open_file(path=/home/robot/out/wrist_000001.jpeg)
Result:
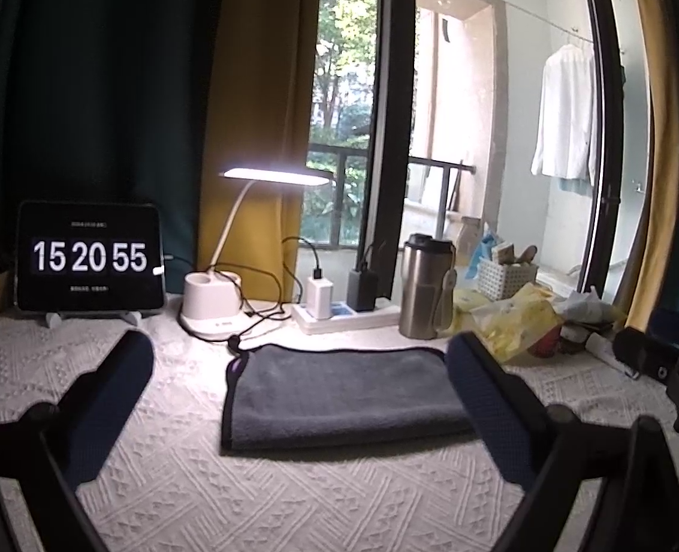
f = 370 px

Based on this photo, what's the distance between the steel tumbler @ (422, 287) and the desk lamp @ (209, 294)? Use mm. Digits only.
332
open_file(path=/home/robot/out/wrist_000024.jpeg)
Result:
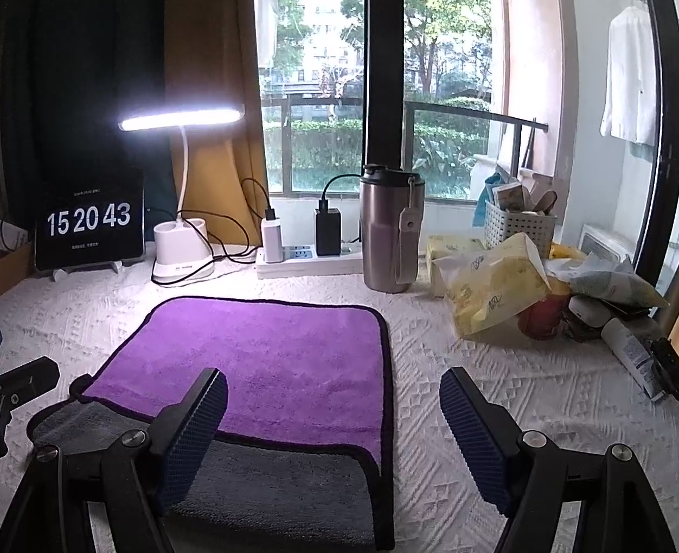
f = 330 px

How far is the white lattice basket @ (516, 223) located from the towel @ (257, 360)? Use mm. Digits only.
399
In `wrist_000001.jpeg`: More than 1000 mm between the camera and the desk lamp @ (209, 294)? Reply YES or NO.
NO
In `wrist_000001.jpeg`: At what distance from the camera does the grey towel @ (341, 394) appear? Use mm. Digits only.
411
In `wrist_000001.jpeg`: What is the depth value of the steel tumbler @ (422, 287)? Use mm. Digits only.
575
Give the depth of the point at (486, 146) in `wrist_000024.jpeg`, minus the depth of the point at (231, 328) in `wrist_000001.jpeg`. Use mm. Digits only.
1613
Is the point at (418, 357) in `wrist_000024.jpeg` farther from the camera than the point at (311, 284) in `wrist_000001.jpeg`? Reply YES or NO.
NO
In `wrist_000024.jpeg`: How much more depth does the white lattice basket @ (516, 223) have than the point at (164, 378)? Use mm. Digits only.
157
